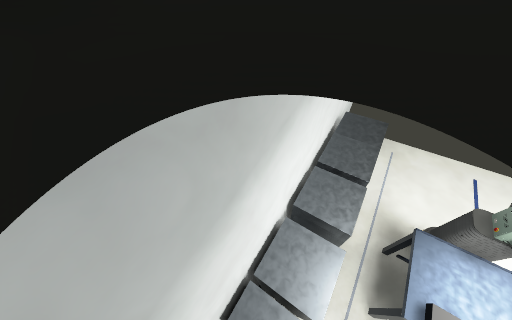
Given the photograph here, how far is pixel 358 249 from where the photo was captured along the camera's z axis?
8.654ft

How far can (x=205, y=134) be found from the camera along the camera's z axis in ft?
1.283

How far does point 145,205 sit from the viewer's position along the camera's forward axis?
33.2 cm

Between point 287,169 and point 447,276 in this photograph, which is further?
point 447,276

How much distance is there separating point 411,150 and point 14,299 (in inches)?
193.31

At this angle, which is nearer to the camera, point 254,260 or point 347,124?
point 254,260

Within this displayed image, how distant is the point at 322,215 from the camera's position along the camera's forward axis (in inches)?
60.20

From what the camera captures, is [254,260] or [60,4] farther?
[254,260]

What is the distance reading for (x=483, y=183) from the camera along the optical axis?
10.278 ft

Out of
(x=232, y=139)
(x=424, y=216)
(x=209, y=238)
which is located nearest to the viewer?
(x=232, y=139)

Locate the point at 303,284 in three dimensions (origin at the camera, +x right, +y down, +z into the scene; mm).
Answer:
(325, 852, 1241)

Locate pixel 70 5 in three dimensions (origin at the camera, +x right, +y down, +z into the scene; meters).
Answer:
(-0.064, -0.053, 0.062)

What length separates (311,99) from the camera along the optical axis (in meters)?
0.981

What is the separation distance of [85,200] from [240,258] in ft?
3.187

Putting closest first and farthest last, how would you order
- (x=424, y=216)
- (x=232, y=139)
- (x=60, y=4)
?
(x=60, y=4)
(x=232, y=139)
(x=424, y=216)

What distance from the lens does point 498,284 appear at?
5.414ft

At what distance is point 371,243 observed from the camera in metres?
2.674

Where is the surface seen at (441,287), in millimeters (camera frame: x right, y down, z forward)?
(1704, 1171, 1666)

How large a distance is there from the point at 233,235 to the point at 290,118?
1.894 feet

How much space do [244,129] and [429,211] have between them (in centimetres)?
379.6

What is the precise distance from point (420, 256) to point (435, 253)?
16.0cm

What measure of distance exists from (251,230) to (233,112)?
765 millimetres

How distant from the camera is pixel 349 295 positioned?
2318 millimetres
